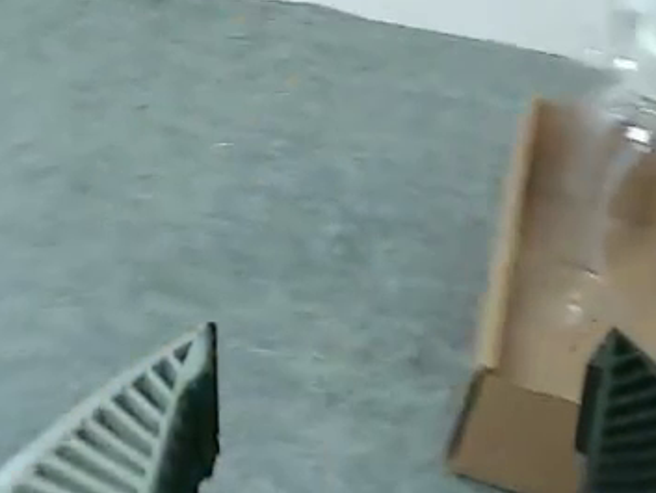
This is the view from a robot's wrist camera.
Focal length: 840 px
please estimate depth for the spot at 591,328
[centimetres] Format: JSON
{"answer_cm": 31}

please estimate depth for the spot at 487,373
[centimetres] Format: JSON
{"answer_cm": 22}

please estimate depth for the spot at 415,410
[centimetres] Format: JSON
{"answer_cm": 26}

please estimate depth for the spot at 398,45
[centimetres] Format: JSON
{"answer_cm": 43}

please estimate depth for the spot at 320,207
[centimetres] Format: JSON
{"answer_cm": 31}

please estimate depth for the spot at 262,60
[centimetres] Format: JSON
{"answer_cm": 40}

